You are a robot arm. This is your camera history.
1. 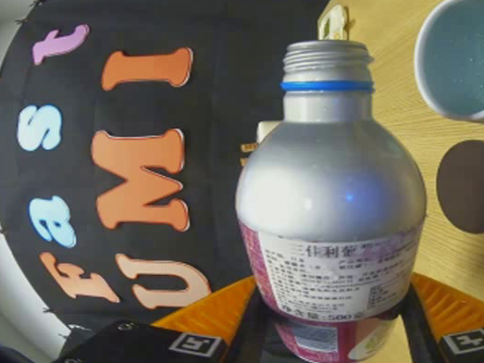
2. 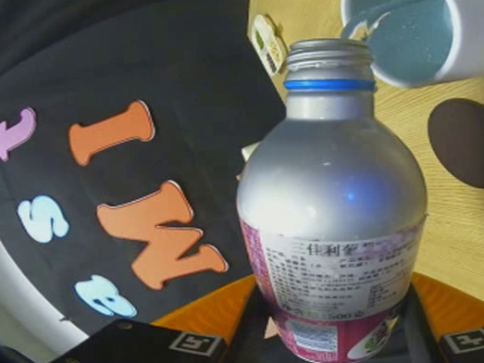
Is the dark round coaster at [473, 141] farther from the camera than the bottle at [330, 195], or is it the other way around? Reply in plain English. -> Between the dark round coaster at [473, 141] and the bottle at [330, 195], the greater distance from the camera belongs to the dark round coaster.
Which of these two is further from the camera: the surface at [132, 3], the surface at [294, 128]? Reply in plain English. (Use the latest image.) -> Comparing the surface at [132, 3] with the surface at [294, 128], the object at greater depth is the surface at [132, 3].
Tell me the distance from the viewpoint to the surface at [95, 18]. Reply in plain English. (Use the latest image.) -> The camera is separated from the surface at [95, 18] by 0.623m.
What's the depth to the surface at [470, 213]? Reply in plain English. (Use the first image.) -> Seen from the camera, the surface at [470, 213] lies at a depth of 0.167m.
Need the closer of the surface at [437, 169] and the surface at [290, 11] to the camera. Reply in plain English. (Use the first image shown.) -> Comparing how far the surface at [437, 169] and the surface at [290, 11] are from the camera, the nearer is the surface at [437, 169].
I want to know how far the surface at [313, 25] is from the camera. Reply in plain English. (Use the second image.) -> The depth of the surface at [313, 25] is 0.314m.
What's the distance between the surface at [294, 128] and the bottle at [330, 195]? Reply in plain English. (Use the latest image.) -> The direct distance between the surface at [294, 128] and the bottle at [330, 195] works out to 0.026m.
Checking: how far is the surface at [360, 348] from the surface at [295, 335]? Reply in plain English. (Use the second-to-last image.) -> The straight-line distance between the surface at [360, 348] and the surface at [295, 335] is 0.029m.
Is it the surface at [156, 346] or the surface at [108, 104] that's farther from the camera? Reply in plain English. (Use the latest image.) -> Measured from the camera, the farther of the surface at [156, 346] and the surface at [108, 104] is the surface at [108, 104].
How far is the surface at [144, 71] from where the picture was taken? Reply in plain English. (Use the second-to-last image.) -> The z-distance from the camera to the surface at [144, 71] is 0.665m.
